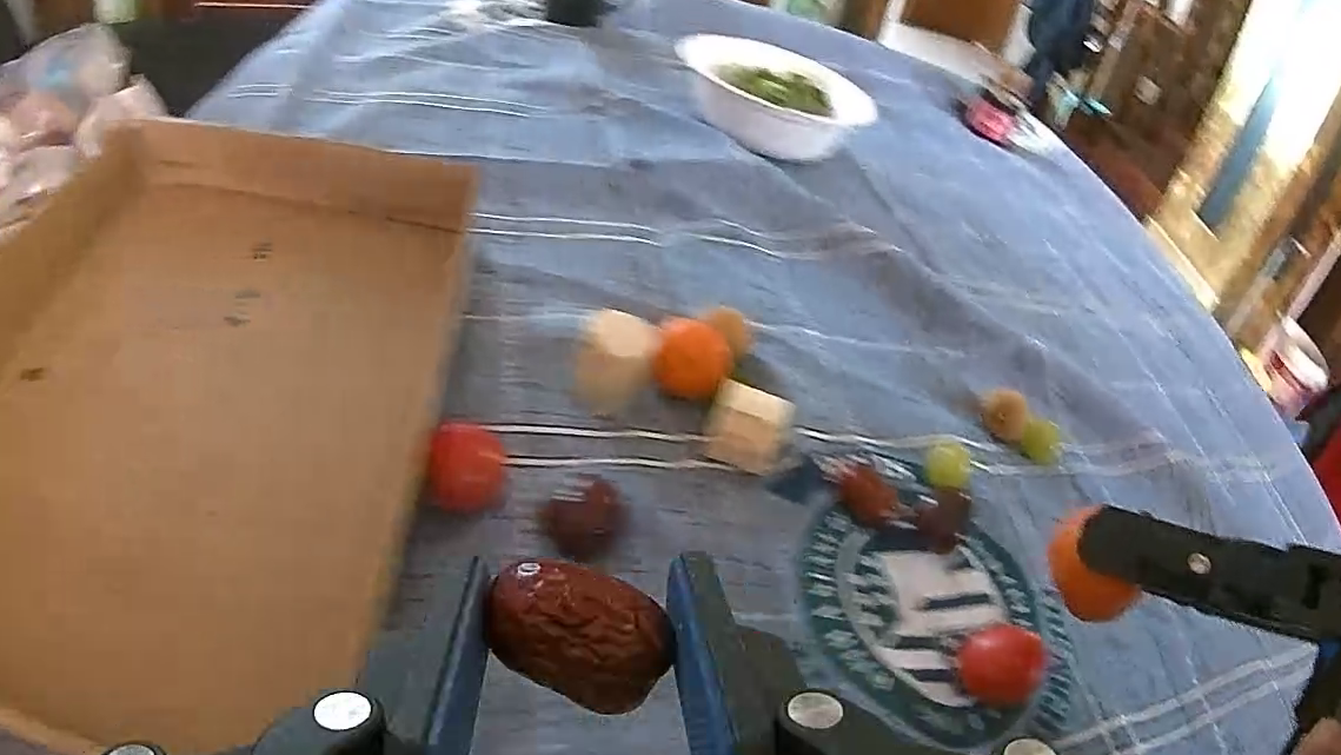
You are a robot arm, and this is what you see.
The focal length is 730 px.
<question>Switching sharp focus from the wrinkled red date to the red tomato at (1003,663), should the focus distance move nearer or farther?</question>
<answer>Farther</answer>
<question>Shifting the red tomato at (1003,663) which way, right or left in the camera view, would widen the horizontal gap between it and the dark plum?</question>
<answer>Right</answer>
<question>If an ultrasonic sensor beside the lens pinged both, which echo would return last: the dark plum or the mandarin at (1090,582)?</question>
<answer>The dark plum</answer>
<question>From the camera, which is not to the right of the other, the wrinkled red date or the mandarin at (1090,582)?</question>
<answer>The wrinkled red date</answer>
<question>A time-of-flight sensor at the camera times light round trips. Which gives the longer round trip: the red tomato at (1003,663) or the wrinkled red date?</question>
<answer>The red tomato</answer>
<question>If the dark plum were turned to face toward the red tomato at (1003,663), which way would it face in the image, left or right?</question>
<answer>Right</answer>
